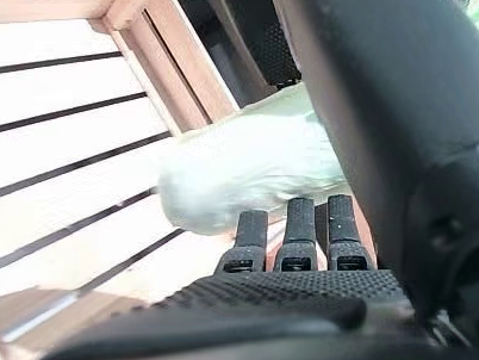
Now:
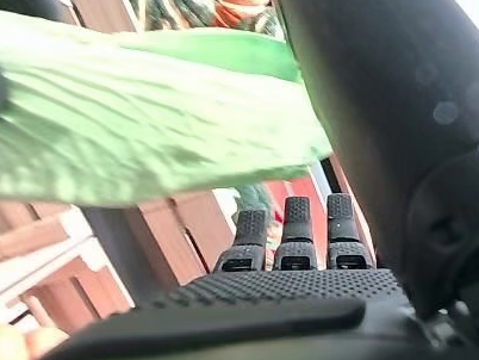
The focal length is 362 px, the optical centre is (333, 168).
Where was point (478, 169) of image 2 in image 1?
on the gripper
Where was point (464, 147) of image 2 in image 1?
on the gripper
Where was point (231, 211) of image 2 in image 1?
hidden
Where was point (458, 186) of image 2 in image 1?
on the gripper
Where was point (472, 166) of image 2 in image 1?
on the gripper
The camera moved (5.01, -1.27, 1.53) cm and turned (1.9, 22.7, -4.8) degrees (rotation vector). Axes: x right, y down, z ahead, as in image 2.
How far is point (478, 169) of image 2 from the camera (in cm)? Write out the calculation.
In image 1: it moves with the camera, so can't triangulate
Depth ≈ 5.4 cm
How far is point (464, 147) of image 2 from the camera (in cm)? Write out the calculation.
In image 1: it moves with the camera, so can't triangulate
Depth ≈ 5.5 cm
